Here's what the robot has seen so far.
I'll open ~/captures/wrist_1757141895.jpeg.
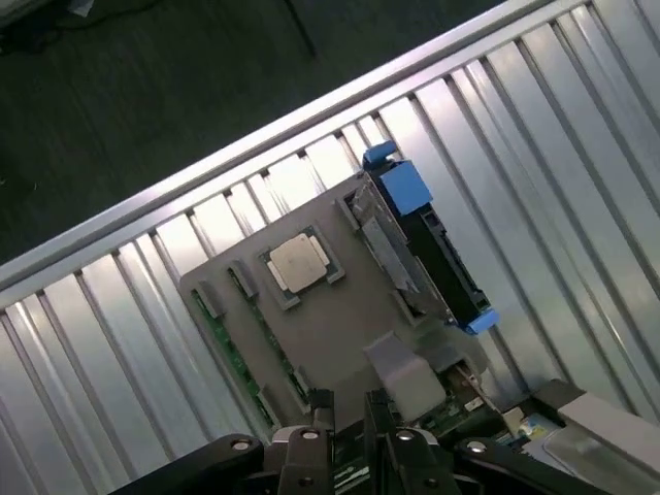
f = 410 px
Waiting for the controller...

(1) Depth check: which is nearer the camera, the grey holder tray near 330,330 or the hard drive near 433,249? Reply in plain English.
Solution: The grey holder tray near 330,330 and the hard drive near 433,249 differ in depth, and the closer of them is the hard drive.
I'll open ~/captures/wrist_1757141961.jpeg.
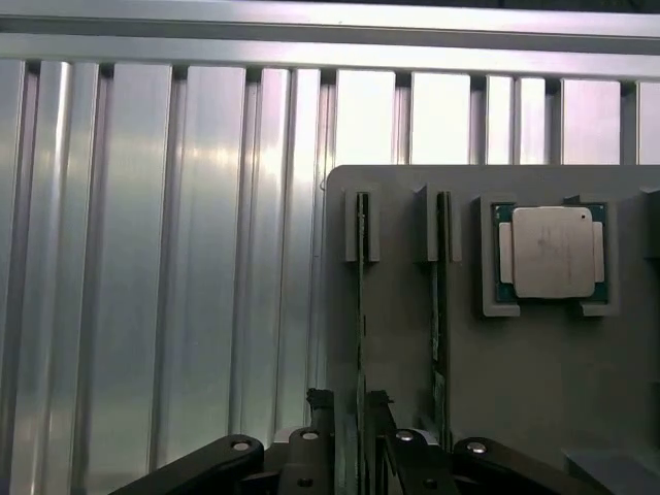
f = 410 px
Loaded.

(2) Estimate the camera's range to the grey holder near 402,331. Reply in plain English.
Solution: Seen from the camera, the grey holder near 402,331 lies at a depth of 20.1 cm.
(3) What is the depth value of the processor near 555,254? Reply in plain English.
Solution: Along the camera's viewing axis, the processor near 555,254 is 18.8 cm out.
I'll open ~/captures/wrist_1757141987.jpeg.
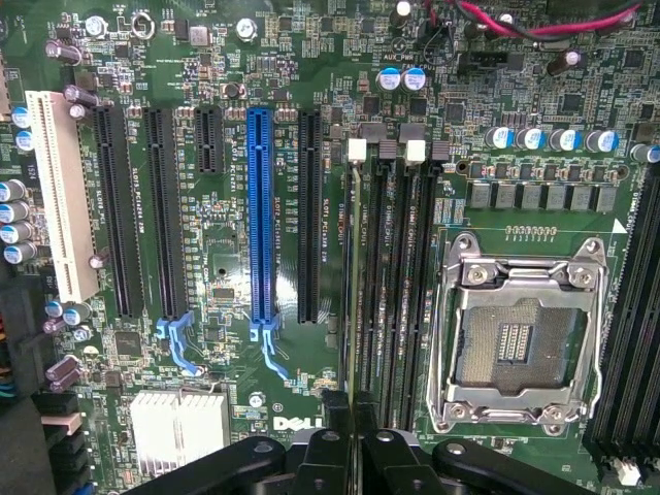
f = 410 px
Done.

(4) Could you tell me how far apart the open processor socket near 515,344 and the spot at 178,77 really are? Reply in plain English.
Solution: The distance of the open processor socket near 515,344 from the spot at 178,77 is about 18.8 cm.
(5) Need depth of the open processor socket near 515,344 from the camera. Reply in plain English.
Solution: The camera sees the open processor socket near 515,344 at a depth of 18.9 cm.
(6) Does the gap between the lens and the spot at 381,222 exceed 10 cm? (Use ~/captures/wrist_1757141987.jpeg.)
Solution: yes
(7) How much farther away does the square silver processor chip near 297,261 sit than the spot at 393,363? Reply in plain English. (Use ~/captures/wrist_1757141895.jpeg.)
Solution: How much farther the square silver processor chip near 297,261 is than the spot at 393,363 from the camera: 8.8 cm.
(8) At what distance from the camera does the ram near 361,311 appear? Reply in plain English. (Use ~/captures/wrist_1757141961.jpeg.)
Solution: The range from the camera to the ram near 361,311 is 19.5 cm.
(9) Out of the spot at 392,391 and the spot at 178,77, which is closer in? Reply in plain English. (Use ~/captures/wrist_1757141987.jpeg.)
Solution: Of the spot at 178,77 and the spot at 392,391, the one nearer the lens is the spot at 178,77.
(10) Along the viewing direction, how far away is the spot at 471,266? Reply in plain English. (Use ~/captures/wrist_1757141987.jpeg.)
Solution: The distance from the camera to the spot at 471,266 is 17.6 cm.
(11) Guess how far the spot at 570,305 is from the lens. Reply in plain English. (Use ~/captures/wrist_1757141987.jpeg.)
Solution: Measured from the camera, the spot at 570,305 is 17.6 cm away.
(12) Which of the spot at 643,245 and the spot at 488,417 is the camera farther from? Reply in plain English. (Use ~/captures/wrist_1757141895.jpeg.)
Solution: Comparing the spot at 488,417 and the spot at 643,245, the more distant object is the spot at 643,245.
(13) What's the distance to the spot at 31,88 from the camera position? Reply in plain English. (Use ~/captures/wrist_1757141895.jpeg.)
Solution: The spot at 31,88 lies at roughly 123.6 cm from the camera.
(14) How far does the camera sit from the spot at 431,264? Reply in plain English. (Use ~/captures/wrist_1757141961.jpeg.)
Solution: The spot at 431,264 is at a depth of 19.6 cm.
